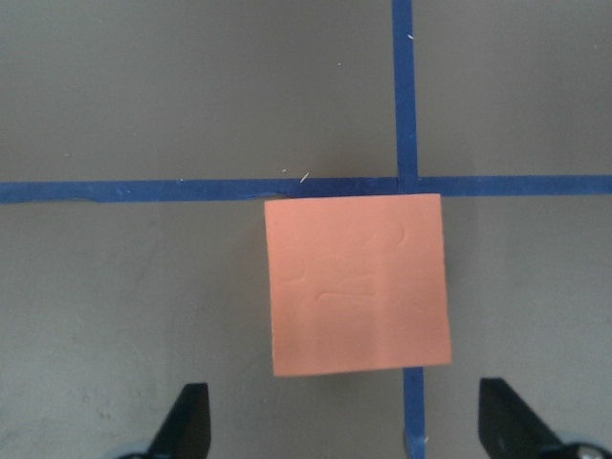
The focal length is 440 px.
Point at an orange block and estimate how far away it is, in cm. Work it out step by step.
Pixel: (358, 284)
Opposite edges: (353, 197), (362, 369)
Size in pixels = √((362 − 353)² + (369 − 197)²) = 172 px
Real size ≈ 5.9 cm
Distance from the camera = focal length × real size ÷ size in pixels = 440 × 5.9 ÷ 172 = 15.1 cm
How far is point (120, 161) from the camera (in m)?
0.203
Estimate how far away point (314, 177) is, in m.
0.209
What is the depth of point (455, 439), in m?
0.214
